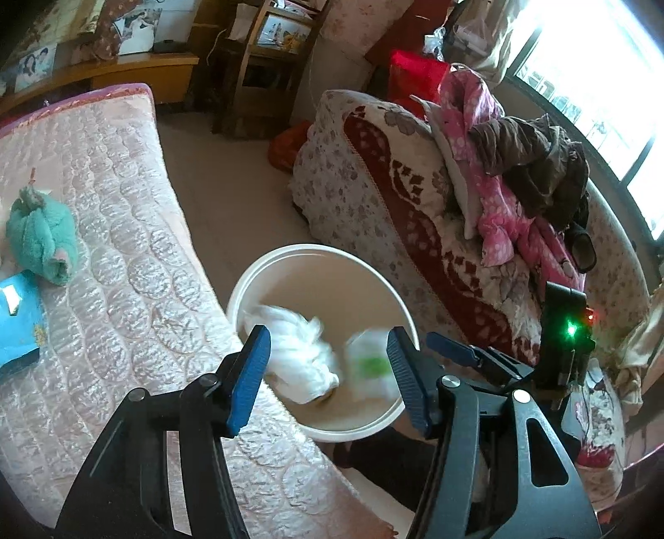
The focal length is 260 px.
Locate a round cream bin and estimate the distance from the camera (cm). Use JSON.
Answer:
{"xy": [316, 250], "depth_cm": 36.7}

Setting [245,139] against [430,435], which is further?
[245,139]

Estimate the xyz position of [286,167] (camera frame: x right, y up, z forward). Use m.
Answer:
(-0.197, 0.474, 1.100)

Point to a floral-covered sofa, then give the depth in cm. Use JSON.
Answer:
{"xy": [415, 207], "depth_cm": 54.9}

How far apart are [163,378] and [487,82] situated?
1625mm

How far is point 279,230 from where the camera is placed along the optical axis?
0.89 metres

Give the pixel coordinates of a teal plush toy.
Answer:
(42, 236)

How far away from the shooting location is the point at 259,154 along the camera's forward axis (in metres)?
1.14

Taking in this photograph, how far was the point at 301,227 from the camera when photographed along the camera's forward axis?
37.09 inches

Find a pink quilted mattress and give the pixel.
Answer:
(104, 249)

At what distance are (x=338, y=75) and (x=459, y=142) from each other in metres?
1.08

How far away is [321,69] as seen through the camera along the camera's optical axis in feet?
3.61

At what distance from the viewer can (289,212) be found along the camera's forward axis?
966 mm

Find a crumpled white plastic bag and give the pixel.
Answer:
(299, 353)

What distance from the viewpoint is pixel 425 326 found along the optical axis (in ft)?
1.99

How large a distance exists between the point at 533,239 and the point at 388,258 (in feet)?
1.41

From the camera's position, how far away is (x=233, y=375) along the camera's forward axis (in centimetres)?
8.0

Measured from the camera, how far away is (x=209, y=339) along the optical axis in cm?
15.6

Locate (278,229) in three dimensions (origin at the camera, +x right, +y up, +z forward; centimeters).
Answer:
(-17.9, 14.7, 89.2)

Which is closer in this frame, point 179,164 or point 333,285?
point 333,285

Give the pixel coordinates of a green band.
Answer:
(369,365)

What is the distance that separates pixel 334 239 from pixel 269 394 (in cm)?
69.4

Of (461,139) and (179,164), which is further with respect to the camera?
(179,164)
